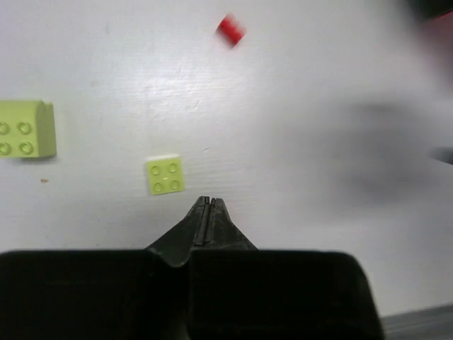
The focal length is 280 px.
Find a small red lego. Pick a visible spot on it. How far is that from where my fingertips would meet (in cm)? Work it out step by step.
Where the fingertips would meet: at (211, 204), depth ≈ 14.9 cm
Small red lego: at (228, 26), depth ≈ 26.0 cm
Ahead = object depth - fingertip depth = 26.0 - 14.9 = 11.1 cm
Right of the fingertips ≈ 1.3 cm
Down from the fingertips ≈ -15.4 cm
Straight-line distance = √(ahead² + right² + down²) = √(11.1² + 1.3² + (-15.4)²) = 19.0 cm
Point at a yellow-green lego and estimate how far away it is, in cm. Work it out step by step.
Pixel: (165, 177)
Edges: (162, 158), (168, 193)
Apparent span = √((168 - 162)² + (193 - 158)²) = 36 px
Physical span ≈ 3.3 cm
Distance = focal length · physical span / apparent span = 280 · 3.3 / 36 = 25.7 cm
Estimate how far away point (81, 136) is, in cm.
26.0
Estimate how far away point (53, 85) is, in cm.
25.0
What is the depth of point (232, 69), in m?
0.278
